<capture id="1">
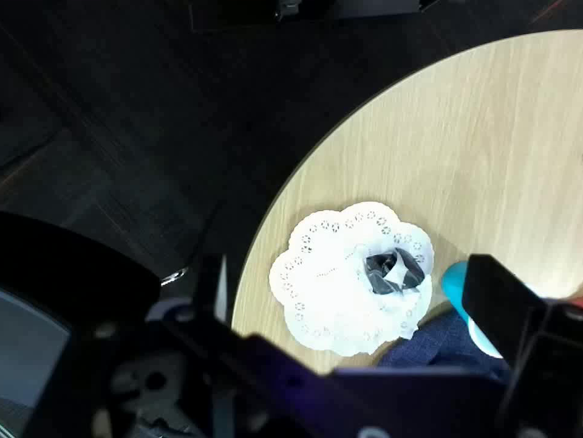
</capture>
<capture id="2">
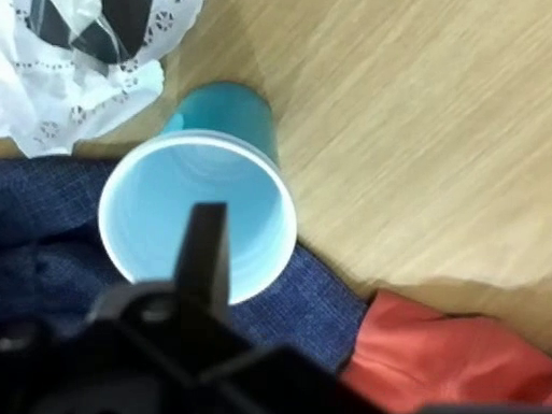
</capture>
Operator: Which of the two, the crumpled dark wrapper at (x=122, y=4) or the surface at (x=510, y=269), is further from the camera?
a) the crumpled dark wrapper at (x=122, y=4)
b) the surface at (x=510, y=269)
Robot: b) the surface at (x=510, y=269)
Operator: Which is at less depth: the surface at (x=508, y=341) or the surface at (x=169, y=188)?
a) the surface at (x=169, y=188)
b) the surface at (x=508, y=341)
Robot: a) the surface at (x=169, y=188)
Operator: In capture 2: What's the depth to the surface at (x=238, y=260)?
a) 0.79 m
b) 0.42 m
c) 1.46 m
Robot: b) 0.42 m
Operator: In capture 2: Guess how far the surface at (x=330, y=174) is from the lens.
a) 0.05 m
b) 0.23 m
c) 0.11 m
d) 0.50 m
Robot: d) 0.50 m
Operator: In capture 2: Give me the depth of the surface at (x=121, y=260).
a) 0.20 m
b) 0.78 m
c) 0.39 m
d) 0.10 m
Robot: c) 0.39 m
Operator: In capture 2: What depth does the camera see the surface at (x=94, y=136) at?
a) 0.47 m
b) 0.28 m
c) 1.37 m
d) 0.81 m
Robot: a) 0.47 m
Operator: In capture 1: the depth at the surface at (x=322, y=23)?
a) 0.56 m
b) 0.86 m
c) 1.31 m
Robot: c) 1.31 m
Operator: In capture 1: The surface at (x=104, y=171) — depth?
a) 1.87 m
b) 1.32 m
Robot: b) 1.32 m
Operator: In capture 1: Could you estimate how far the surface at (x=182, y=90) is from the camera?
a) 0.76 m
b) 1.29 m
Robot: b) 1.29 m
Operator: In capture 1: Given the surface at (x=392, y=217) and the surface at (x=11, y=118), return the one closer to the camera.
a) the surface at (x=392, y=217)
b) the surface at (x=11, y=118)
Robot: a) the surface at (x=392, y=217)
